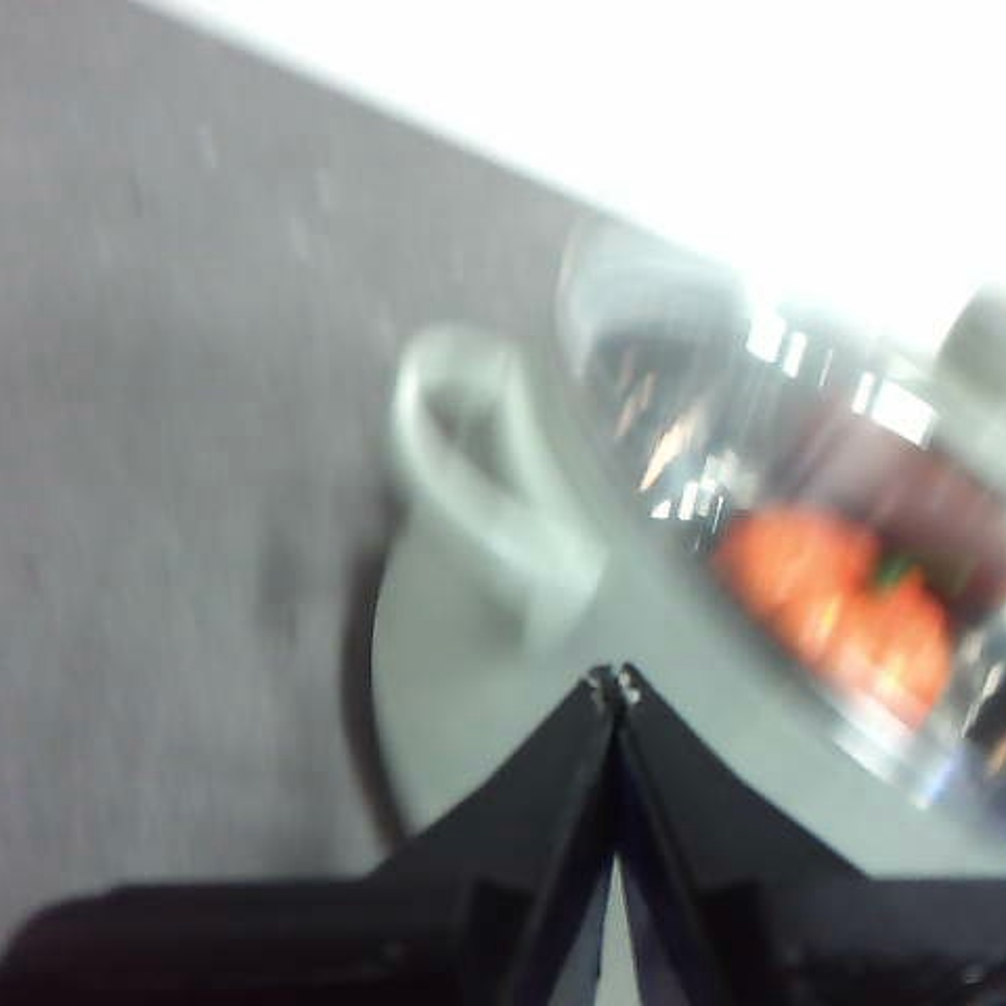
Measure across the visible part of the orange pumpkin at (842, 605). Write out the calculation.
Real size ≈ 8.3 cm
Endpoints: (741, 517), (942, 691)
Apparent size = √((942 − 741)² + (691 − 517)²) = 266 px
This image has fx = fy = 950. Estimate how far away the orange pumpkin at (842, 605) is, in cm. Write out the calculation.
Distance = focal length × real size ÷ apparent size = 950 × 8.3 ÷ 266 = 29.6 cm
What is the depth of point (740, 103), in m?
0.802
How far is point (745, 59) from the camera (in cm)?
77.6
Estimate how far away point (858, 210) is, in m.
0.902
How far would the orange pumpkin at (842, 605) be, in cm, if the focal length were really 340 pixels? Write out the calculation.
Distance = focal length × real size ÷ apparent size = 340 × 8.3 ÷ 266 = 10.6 cm
